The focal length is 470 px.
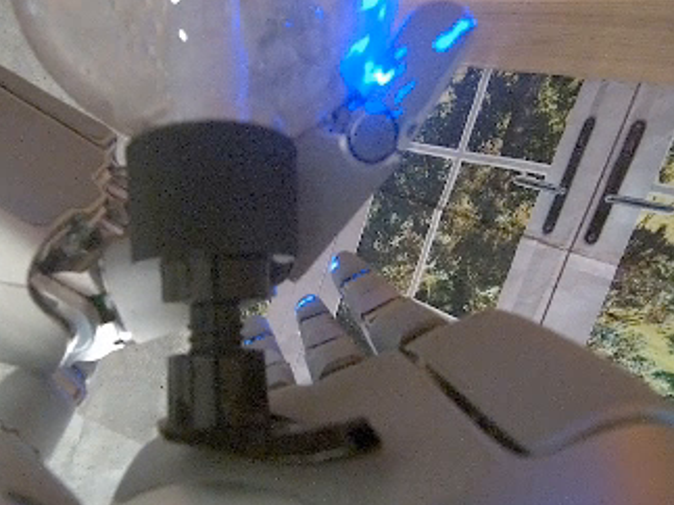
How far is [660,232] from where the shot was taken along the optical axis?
532 millimetres

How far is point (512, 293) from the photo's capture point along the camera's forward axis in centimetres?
60.8

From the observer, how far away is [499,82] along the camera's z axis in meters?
0.661

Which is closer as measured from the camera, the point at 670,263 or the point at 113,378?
the point at 670,263

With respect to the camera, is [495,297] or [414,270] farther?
[414,270]

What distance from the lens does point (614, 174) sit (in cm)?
56.2

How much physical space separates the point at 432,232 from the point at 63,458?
35.24 inches

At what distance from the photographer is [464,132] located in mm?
681

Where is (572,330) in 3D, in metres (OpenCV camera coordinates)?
(0.251, 0.081, 0.562)

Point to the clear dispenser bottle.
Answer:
[145, 7]

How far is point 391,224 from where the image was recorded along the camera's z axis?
732 mm

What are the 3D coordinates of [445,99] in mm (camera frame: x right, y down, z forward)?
(144, -196, 706)

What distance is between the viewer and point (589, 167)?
580 mm

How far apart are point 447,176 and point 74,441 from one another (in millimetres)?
907

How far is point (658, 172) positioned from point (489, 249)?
0.174 meters

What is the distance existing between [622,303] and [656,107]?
0.613ft

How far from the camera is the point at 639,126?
0.558m

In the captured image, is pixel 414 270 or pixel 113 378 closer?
pixel 414 270
